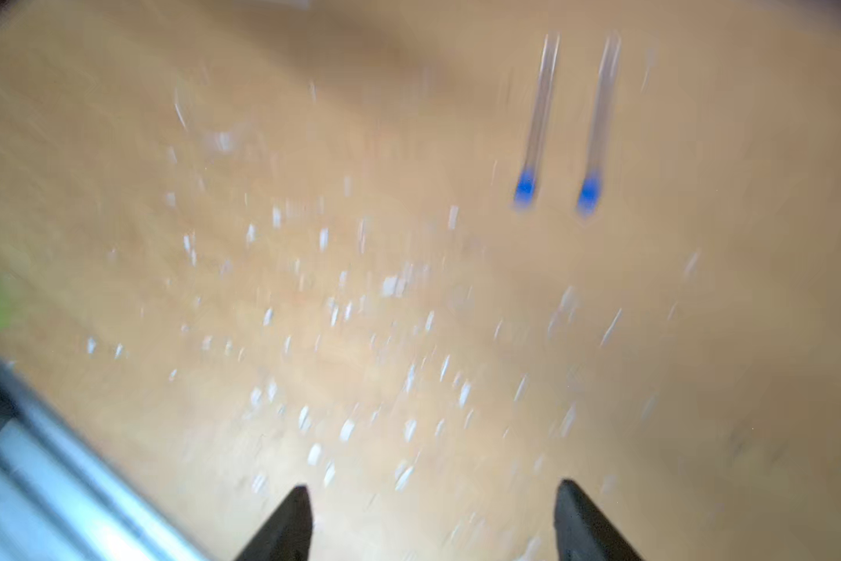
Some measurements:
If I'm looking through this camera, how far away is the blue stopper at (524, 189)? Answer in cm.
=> 34.5
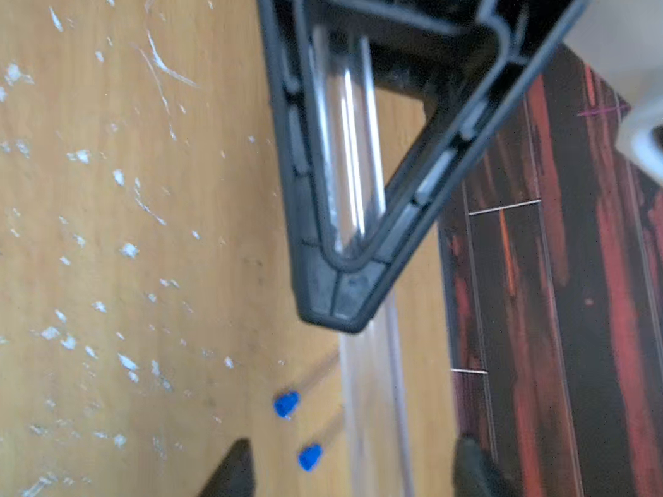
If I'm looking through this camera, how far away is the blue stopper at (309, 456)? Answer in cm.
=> 40.2
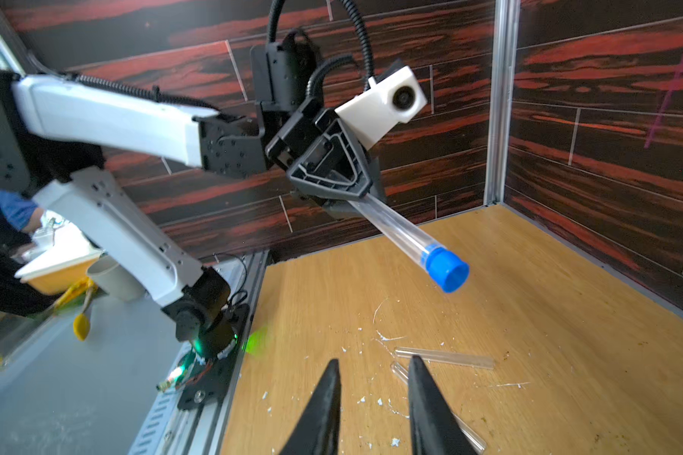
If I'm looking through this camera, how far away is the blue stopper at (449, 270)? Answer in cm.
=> 11.4
